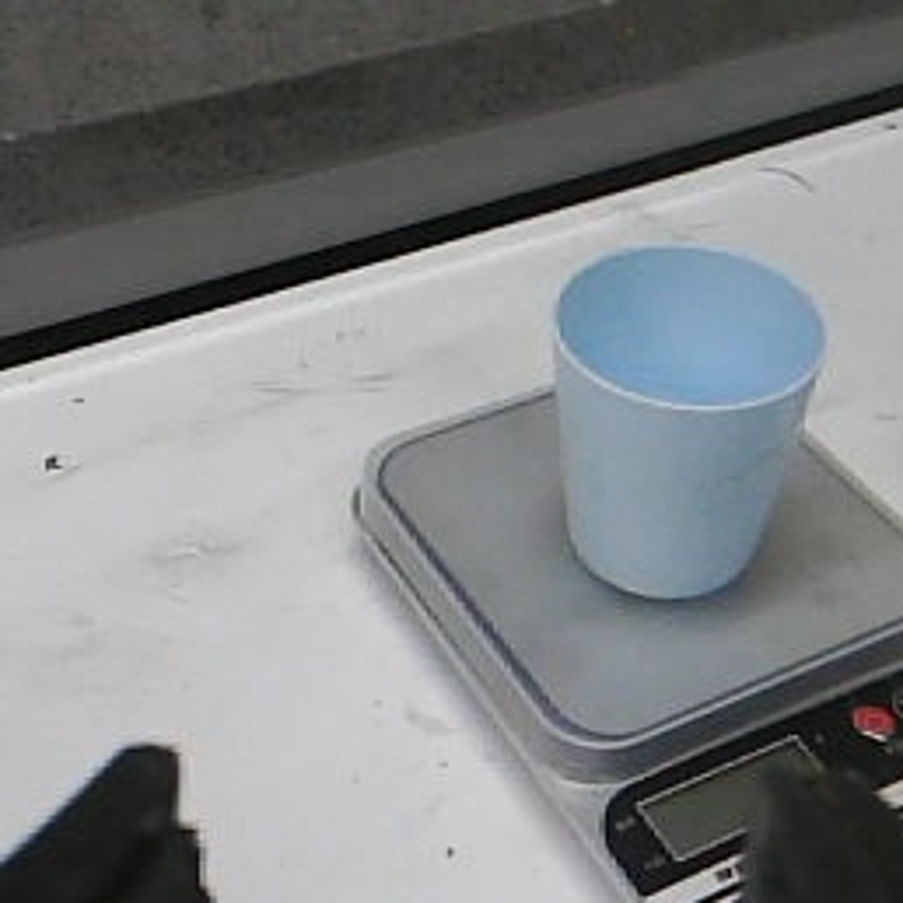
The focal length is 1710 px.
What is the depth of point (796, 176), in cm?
76.6
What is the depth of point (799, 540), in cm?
52.5
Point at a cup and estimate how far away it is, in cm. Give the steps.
Pixel: (687, 351)
Edges: (689, 250), (689, 596)
Size in the image = 596 - 250 = 346 px
True size ≈ 10.0 cm
Depth = focal length · true size / size in the image = 1710 · 10.0 / 346 = 49.4 cm
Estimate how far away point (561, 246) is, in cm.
71.7
